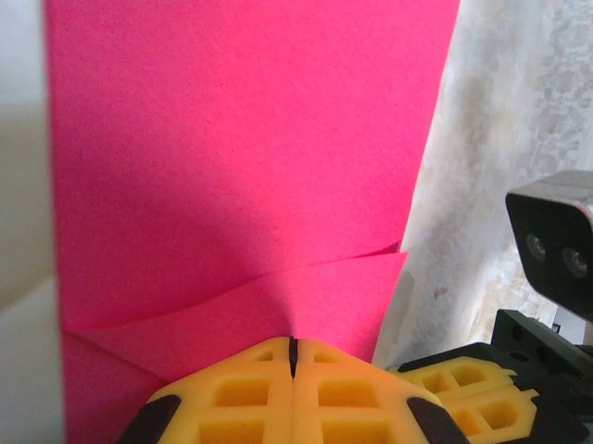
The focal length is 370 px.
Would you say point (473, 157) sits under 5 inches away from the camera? nope
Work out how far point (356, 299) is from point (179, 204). approx. 2.7 inches
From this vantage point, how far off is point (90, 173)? approx. 2.1 inches
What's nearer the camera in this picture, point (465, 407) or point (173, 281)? point (173, 281)
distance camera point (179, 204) approx. 2.5 inches
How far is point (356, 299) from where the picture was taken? approx. 4.4 inches
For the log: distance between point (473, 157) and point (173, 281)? approx. 5.6 inches
